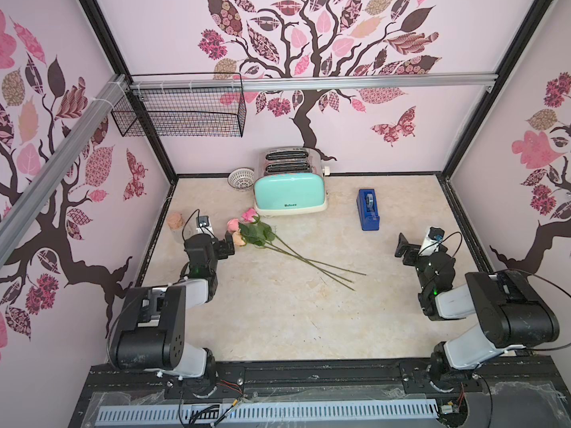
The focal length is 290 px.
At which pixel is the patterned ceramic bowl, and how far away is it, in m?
(240, 178), 1.193 m
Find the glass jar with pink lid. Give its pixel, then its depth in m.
(174, 218), 0.952 m
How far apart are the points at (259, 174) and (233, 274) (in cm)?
34.9
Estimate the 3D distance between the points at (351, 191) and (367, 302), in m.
0.46
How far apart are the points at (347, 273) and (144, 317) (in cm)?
62.1
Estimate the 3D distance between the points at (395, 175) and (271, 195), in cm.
54.9
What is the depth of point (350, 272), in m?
0.95
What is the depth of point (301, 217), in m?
1.09
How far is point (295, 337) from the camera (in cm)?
82.7
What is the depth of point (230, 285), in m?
0.93
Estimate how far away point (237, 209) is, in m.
1.12
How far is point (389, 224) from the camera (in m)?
1.08
